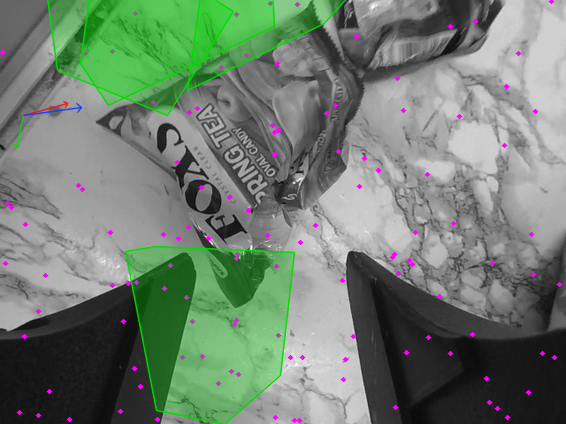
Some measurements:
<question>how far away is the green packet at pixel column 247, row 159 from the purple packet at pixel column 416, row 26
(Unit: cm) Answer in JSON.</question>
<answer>{"answer_cm": 13.8}</answer>
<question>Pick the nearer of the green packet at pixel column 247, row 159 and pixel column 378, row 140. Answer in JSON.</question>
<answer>{"answer": "green packet at pixel column 247, row 159"}</answer>
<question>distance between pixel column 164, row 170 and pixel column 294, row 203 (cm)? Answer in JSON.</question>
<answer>{"answer_cm": 8.5}</answer>
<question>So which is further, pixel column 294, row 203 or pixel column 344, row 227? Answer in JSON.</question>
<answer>{"answer": "pixel column 344, row 227"}</answer>
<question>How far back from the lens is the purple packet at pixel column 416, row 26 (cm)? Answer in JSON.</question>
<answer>{"answer_cm": 21.5}</answer>
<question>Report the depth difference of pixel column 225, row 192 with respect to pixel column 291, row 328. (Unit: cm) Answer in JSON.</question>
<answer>{"answer_cm": -7.8}</answer>
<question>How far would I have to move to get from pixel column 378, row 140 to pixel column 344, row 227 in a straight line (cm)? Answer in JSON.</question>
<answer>{"answer_cm": 7.2}</answer>
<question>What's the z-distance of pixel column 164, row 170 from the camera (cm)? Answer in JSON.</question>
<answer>{"answer_cm": 21.9}</answer>
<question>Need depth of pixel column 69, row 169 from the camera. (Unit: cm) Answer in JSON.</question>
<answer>{"answer_cm": 20.8}</answer>
